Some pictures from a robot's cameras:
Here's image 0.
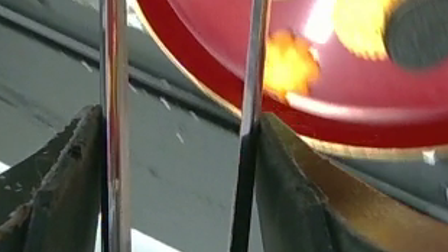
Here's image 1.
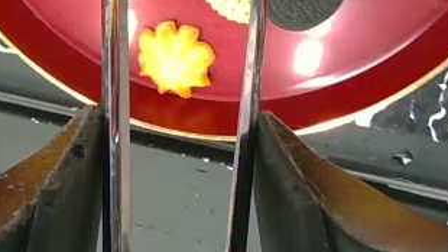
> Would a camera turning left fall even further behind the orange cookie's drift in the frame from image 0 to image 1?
No.
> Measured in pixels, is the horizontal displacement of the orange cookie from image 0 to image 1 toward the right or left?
Left.
